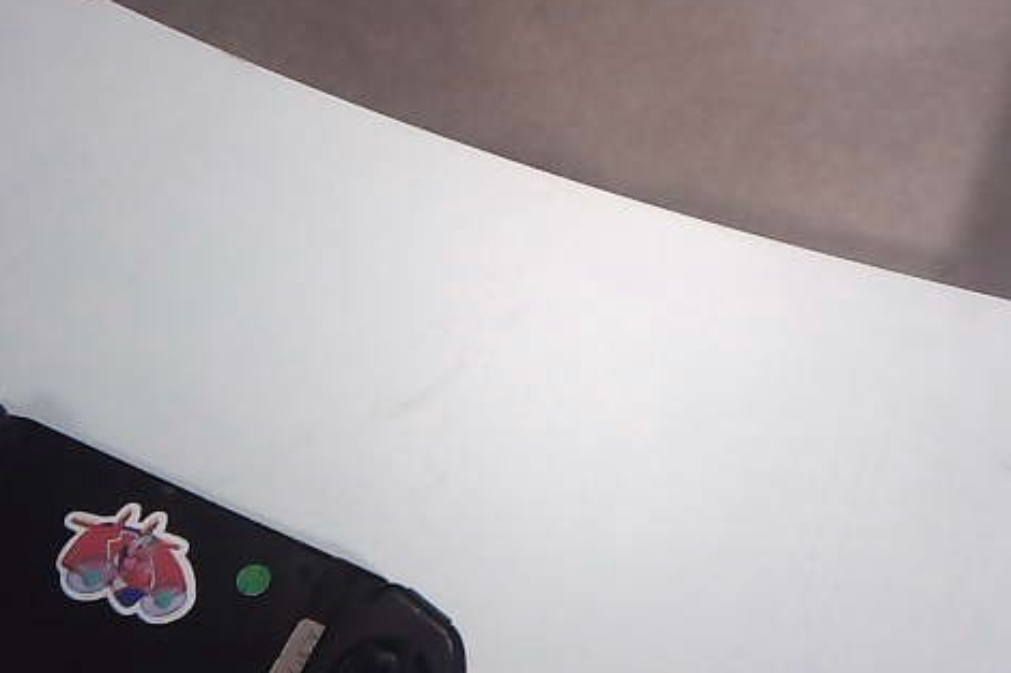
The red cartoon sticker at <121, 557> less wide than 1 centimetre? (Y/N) N.
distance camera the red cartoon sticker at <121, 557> Approximately 30.3 centimetres.
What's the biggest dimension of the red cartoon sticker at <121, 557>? Approximately 4.2 centimetres.
